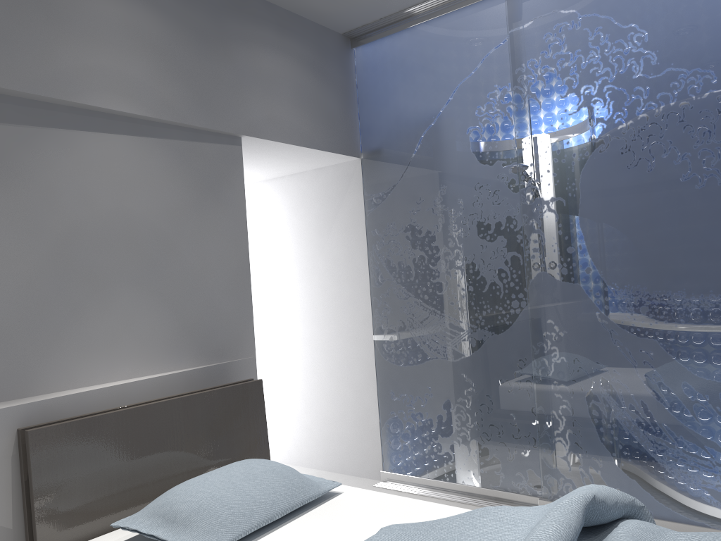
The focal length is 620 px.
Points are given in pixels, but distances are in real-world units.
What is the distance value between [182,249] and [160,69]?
0.79 m

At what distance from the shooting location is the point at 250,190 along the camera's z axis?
4523 mm

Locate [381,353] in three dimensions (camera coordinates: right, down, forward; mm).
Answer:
(130, 503, 3793)

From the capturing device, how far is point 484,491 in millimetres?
3383

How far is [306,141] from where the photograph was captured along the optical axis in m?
3.48

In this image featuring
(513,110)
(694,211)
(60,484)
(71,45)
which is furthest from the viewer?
(513,110)

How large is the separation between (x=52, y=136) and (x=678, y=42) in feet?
8.60

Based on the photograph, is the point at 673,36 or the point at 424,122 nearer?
the point at 673,36

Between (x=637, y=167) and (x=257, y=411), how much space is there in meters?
2.04

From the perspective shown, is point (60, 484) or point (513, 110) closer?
point (60, 484)

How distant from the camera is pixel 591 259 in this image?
2.97 meters

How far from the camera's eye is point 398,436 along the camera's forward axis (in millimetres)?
3735

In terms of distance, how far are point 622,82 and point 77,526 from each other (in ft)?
9.41

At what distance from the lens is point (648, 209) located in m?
2.81

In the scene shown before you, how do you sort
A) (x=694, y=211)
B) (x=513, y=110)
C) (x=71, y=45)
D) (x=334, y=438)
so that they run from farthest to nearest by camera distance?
(x=334, y=438) > (x=513, y=110) > (x=694, y=211) > (x=71, y=45)

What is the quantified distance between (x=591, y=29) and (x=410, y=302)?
1.70 metres

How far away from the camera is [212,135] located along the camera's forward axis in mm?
2992

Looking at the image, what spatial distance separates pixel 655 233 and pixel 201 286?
2.07 metres

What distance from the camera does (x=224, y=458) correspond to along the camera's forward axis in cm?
263

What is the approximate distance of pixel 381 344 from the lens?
379 centimetres

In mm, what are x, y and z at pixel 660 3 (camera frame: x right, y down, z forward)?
(1323, -1174, 2750)

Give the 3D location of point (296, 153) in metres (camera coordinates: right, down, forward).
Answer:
(-0.37, -0.68, 3.60)

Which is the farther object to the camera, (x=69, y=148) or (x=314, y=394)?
(x=314, y=394)
